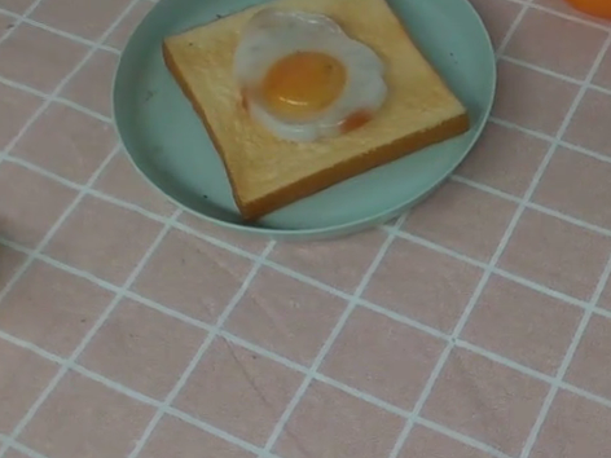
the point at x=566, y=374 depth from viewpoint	488 millimeters.
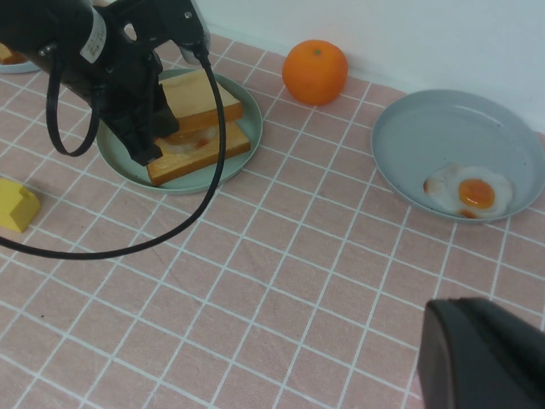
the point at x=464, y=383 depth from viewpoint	83 millimeters.
